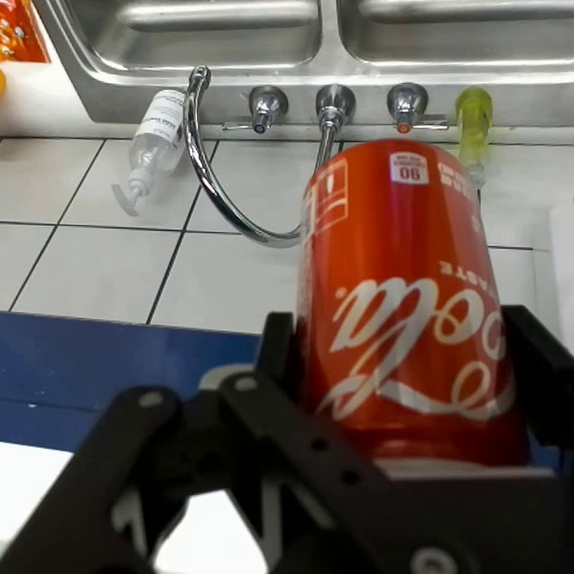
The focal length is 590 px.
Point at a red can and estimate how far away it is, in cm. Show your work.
Position in the image: (402, 236)
Edge pixels: (297, 332), (497, 293)
Span in pixels = sqrt((497 - 297)**2 + (332 - 293)**2) = 204 px
True span ~ 5.2 cm
Distance from the camera = focal length * true span / span in pixels = 590 * 5.2 / 204 = 15.0 cm
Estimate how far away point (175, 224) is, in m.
0.853
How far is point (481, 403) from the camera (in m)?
0.127
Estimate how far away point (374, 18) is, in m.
0.851
